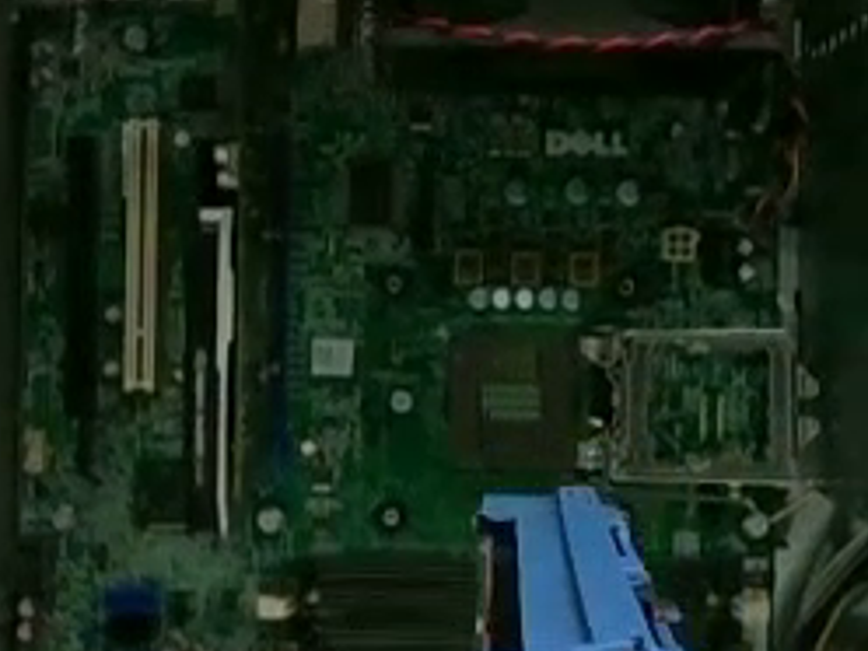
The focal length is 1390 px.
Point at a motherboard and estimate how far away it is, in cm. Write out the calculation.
Location: (344, 295)
Edge pixels: (25, 384), (806, 395)
Apparent size = sqrt((806 - 25)^2 + (395 - 384)^2) = 781 px
Physical size: about 24.7 cm
Distance from the camera = focal length * physical size / apparent size = 1390 * 24.7 / 781 = 44.0 cm
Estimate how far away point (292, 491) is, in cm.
44.5
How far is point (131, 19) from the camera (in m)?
0.445
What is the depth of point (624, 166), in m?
0.448
